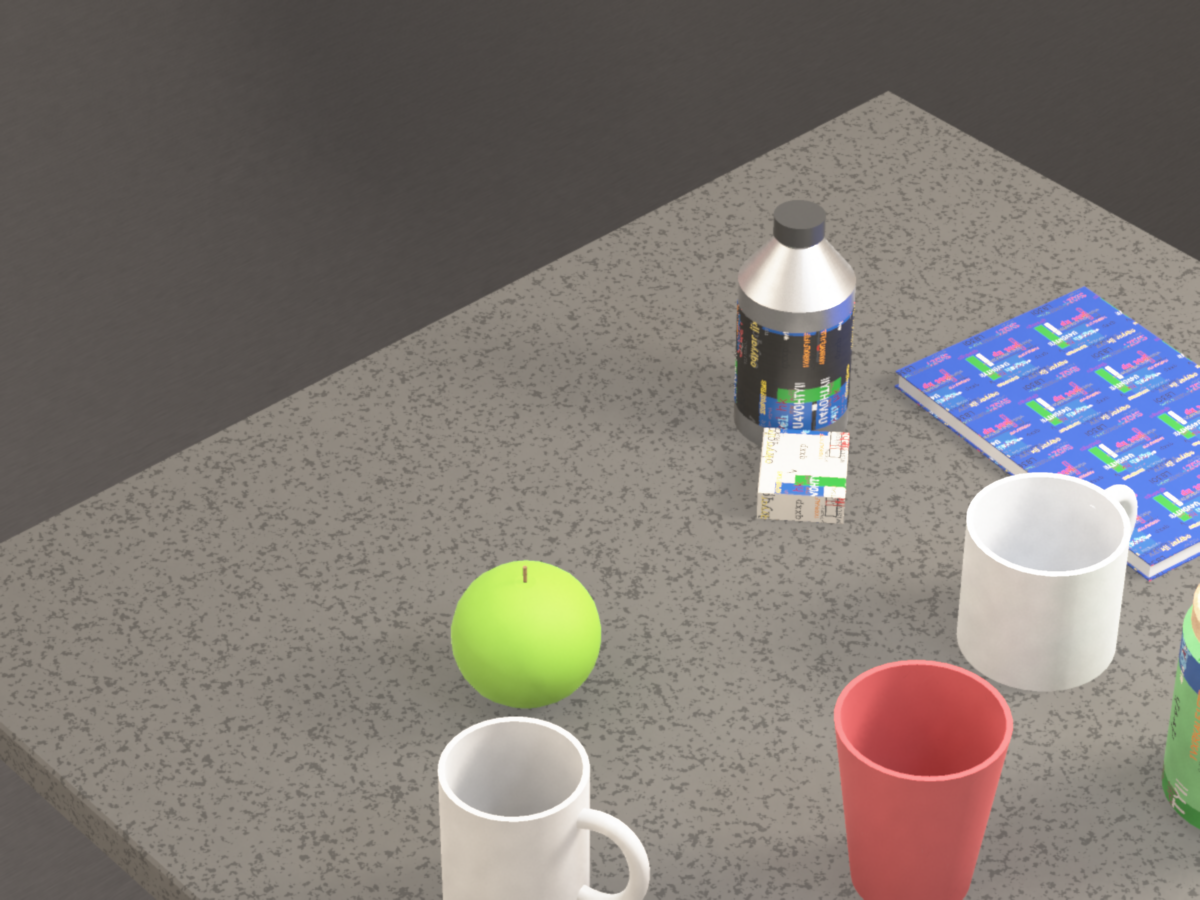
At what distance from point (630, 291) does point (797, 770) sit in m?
0.446

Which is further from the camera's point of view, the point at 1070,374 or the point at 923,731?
the point at 1070,374

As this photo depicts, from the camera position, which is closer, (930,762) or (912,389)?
(930,762)

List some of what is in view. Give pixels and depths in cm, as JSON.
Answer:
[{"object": "cup", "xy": [911, 813], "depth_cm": 163.4}, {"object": "box", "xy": [803, 476], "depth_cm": 194.1}]

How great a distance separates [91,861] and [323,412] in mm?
985

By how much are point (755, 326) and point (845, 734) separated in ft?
1.154

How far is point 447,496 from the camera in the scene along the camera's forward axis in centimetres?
195.9

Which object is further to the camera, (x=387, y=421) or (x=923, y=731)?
(x=387, y=421)

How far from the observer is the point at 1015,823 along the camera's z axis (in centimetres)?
174.6

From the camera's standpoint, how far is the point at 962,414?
200.2cm

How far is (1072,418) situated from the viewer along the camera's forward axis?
1999 mm

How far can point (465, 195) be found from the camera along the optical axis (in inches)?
145.87

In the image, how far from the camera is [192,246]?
3.626 meters

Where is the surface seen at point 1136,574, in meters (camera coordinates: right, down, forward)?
(0.304, 0.070, 1.904)

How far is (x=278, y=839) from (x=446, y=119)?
7.121 feet

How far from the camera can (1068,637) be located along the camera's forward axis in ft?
5.918

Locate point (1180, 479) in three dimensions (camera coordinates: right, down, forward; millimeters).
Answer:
(337, 17, 1953)

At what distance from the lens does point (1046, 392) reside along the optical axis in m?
2.019
